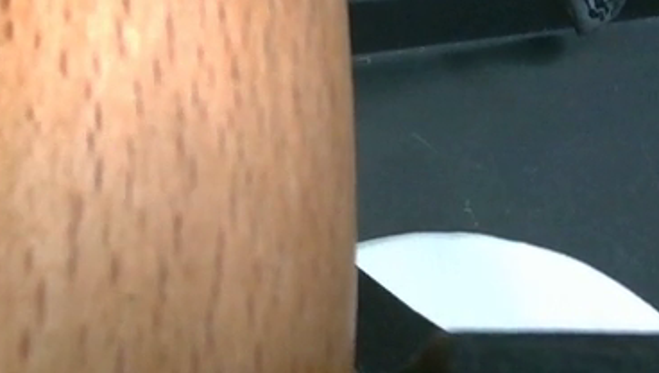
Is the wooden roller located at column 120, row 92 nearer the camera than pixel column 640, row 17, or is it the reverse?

The wooden roller located at column 120, row 92 is closest.

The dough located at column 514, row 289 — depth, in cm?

Maybe 23.7 cm.

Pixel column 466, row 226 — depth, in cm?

Around 24.1 cm.

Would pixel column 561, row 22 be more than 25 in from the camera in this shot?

No.

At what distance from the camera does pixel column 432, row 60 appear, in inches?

Close to 9.9 in.

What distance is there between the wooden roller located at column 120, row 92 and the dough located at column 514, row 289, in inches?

Estimated: 8.1 in.

